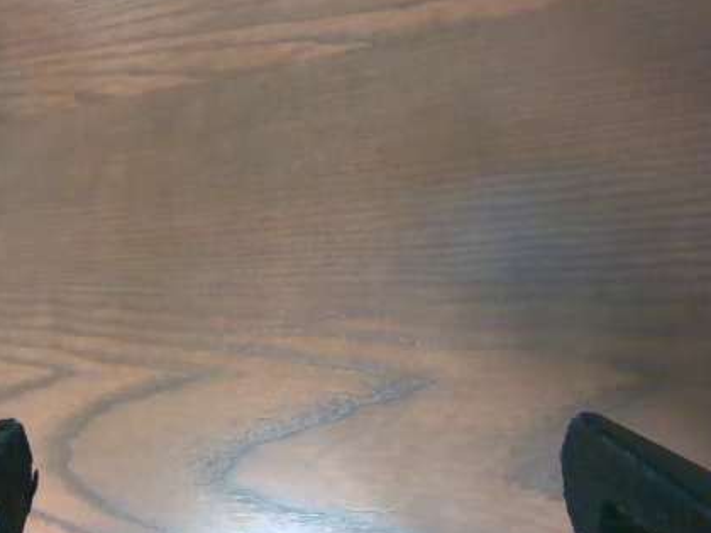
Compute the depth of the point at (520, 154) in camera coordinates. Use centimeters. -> 26 centimeters
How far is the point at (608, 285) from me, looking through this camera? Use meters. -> 0.23 meters
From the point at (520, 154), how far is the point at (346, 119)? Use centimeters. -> 9 centimeters
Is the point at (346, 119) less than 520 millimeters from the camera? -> yep
